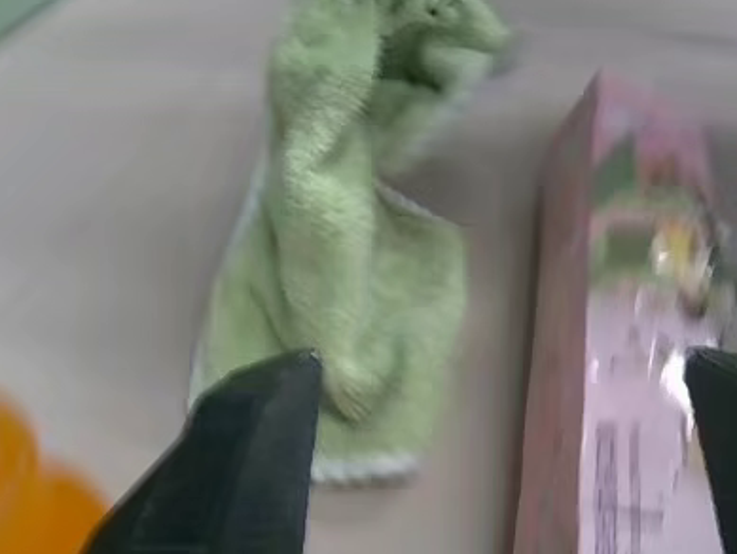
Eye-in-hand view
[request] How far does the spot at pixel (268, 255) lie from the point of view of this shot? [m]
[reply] 0.310 m
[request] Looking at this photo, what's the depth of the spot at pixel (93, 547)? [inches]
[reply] 2.5 in
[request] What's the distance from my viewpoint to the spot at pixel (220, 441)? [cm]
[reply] 7.3 cm
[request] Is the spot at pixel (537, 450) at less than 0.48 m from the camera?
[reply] yes
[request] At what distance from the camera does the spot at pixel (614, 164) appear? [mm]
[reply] 289 mm
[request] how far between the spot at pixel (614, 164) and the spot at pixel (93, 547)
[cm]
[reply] 26.3 cm
